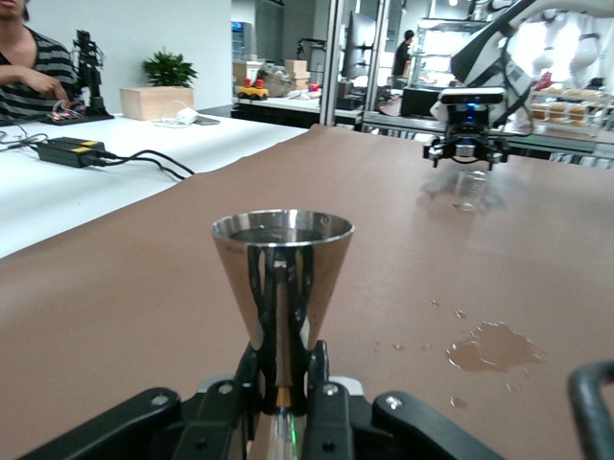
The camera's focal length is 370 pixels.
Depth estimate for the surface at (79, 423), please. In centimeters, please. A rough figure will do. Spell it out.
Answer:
Twenty-three centimetres
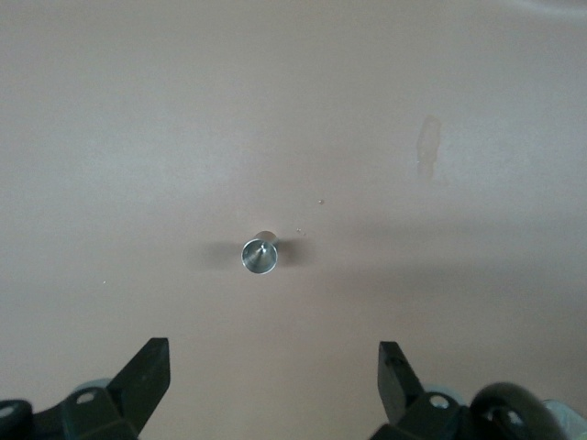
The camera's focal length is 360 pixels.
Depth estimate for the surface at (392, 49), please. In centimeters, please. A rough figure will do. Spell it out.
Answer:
Fifty-seven centimetres
